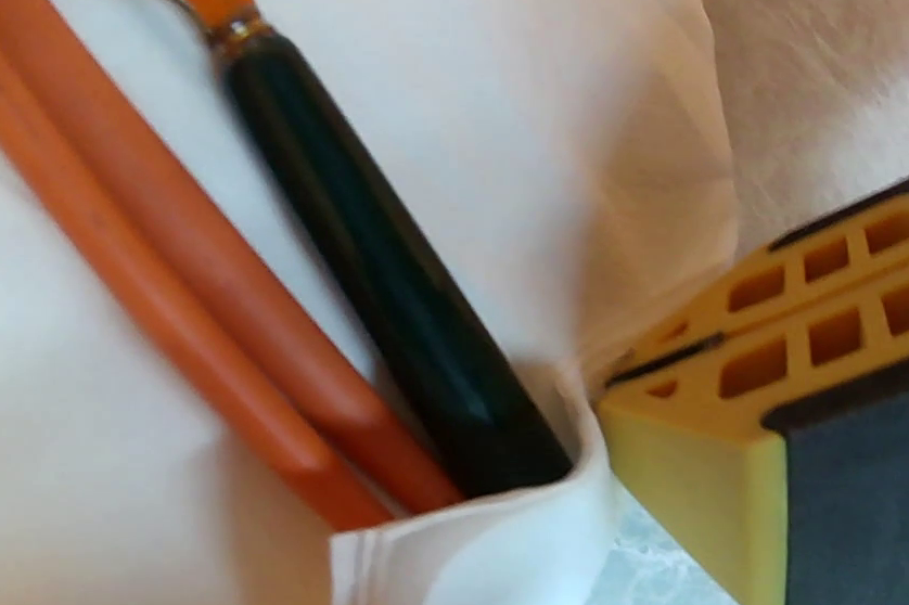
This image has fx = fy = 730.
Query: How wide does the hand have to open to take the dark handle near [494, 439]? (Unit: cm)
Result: The dark handle near [494, 439]: about 1.2 cm.
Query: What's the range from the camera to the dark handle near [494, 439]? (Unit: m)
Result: It's about 0.089 m away.
